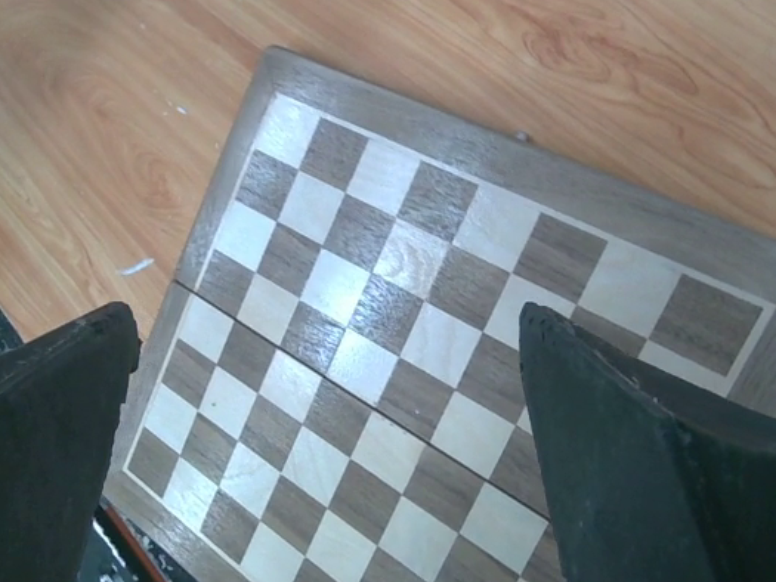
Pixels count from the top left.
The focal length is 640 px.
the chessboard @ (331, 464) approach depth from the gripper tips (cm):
3.7
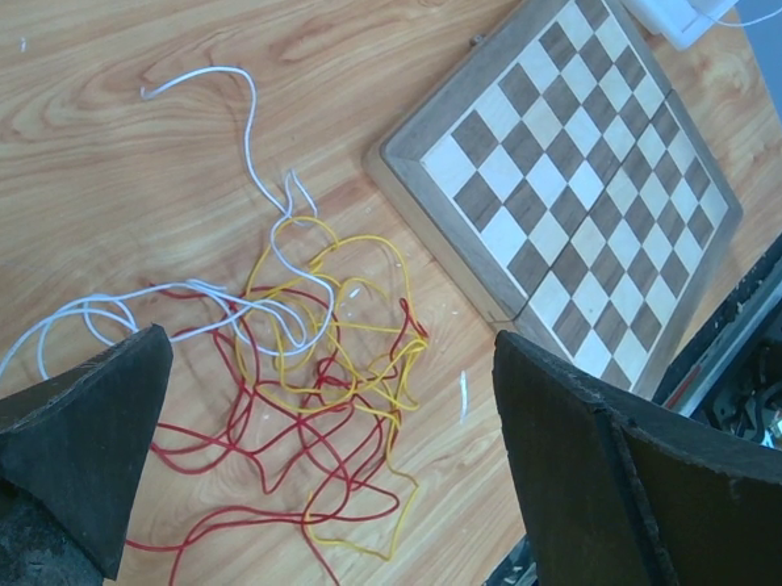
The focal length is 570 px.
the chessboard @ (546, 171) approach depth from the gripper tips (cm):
23.2
